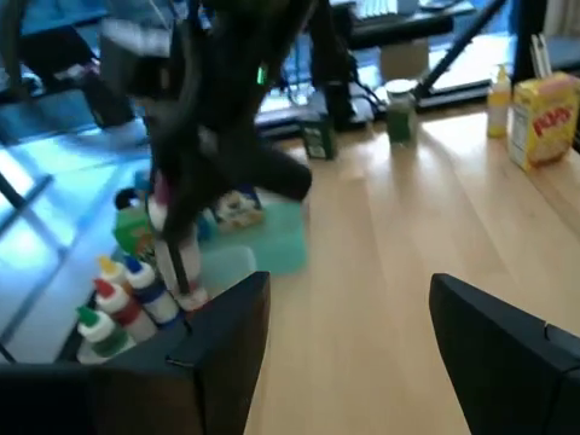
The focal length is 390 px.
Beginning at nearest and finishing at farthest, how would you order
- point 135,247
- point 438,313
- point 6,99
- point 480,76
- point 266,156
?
1. point 438,313
2. point 266,156
3. point 135,247
4. point 480,76
5. point 6,99

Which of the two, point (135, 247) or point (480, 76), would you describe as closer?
point (135, 247)

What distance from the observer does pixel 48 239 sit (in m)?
2.357

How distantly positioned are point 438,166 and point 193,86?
482 mm

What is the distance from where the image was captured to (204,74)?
25.6 centimetres

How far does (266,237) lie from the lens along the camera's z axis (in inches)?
23.27

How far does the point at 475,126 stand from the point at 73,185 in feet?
9.395

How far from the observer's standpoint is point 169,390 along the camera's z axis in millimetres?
51

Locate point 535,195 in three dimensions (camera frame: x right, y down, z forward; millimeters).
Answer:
(342, -31, 521)

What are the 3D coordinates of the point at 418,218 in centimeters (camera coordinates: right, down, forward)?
(18.3, 0.1, 54.4)

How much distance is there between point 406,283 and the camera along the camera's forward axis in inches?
18.11

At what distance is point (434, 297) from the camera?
0.332 feet

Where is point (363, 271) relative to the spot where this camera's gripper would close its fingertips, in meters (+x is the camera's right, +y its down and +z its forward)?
(0.077, 0.048, 0.384)

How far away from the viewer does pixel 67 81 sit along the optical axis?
6.413 ft

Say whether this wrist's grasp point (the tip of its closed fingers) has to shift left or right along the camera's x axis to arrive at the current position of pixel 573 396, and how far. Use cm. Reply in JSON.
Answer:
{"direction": "right", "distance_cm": 2.4}

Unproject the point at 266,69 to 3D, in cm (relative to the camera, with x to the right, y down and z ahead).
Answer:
(-1.6, -10.1, 26.8)

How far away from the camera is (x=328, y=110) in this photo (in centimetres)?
78.2

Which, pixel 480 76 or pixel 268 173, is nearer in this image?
pixel 268 173

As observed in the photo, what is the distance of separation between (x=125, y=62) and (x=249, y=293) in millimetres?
202

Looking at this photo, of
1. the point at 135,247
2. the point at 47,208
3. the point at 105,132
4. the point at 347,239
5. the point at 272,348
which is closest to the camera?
the point at 272,348

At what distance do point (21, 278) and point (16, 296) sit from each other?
0.476ft

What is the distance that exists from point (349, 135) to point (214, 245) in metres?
0.355

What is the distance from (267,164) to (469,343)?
17.7 cm

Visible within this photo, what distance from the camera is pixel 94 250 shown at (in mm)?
2159

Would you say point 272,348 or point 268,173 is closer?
point 268,173

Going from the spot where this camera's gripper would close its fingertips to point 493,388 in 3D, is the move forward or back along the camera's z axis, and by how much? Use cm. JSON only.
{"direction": "back", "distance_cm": 3.6}

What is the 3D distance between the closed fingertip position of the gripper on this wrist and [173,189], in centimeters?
22.5
